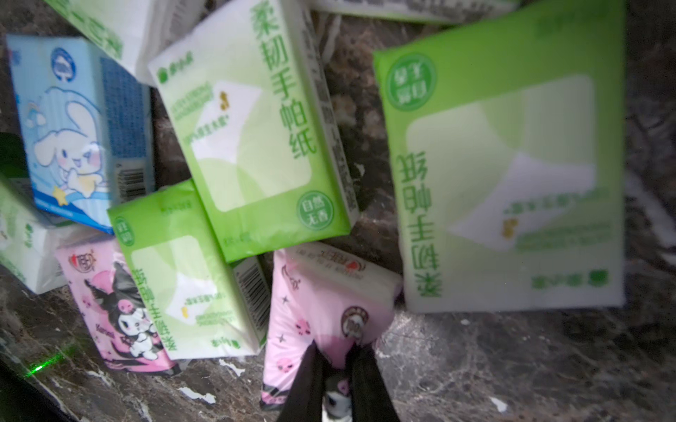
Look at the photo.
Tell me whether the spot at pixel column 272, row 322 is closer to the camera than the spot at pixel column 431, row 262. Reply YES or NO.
NO
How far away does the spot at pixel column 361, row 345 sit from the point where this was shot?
about 84 mm
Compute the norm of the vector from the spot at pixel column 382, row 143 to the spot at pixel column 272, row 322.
about 80 mm
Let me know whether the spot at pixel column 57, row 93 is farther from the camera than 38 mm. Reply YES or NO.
YES
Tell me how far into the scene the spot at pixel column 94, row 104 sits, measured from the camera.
about 93 mm
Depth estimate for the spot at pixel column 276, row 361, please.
about 97 mm
